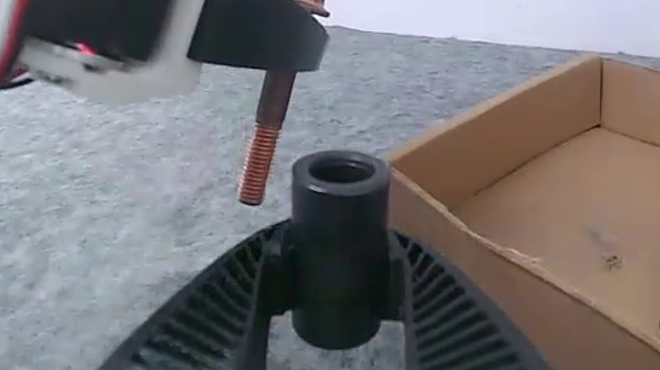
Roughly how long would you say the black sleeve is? That's around 0.038 meters.
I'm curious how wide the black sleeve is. Somewhere near 0.019 meters.
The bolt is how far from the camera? Roughly 0.188 meters from the viewpoint.
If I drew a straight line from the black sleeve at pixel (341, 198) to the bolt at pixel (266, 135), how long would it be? 0.090 meters
